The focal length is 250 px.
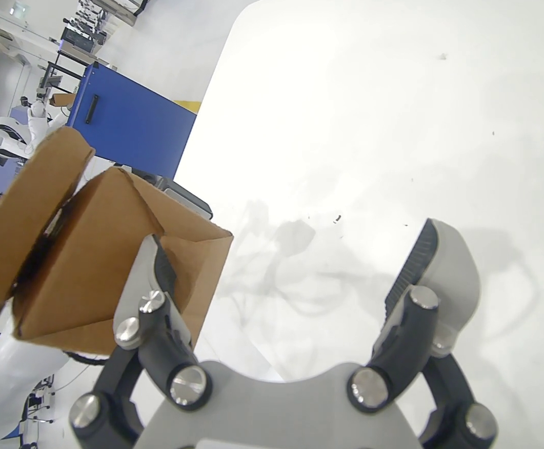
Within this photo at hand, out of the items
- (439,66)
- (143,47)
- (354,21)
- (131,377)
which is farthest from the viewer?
(143,47)

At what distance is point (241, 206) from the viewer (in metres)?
0.419

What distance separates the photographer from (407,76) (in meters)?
0.270

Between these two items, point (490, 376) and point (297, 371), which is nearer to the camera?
point (490, 376)

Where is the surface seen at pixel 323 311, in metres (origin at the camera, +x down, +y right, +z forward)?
(0.099, 0.063, 0.284)

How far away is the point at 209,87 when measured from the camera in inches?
23.37

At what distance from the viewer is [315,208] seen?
32.0cm

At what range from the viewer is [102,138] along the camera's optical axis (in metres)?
1.158

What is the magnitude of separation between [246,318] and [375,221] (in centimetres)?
22.5

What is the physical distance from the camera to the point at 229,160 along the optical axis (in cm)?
46.9

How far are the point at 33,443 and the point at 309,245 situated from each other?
639.4cm

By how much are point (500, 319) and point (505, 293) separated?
21 mm

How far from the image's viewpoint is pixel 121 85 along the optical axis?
3.757ft

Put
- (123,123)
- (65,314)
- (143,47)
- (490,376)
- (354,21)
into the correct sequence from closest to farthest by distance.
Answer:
(65,314)
(490,376)
(354,21)
(123,123)
(143,47)

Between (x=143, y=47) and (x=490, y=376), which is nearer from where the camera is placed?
(x=490, y=376)

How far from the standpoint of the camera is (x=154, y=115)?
127.9cm

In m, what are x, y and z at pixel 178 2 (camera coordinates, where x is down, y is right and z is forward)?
(-3.257, -1.369, 3.419)

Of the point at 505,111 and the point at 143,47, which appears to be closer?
the point at 505,111

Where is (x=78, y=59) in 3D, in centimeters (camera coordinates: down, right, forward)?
(-304.6, -357.3, 430.0)

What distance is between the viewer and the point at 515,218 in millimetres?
188

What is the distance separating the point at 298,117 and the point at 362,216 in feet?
0.629

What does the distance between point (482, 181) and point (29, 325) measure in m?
0.317

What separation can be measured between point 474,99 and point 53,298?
1.129ft
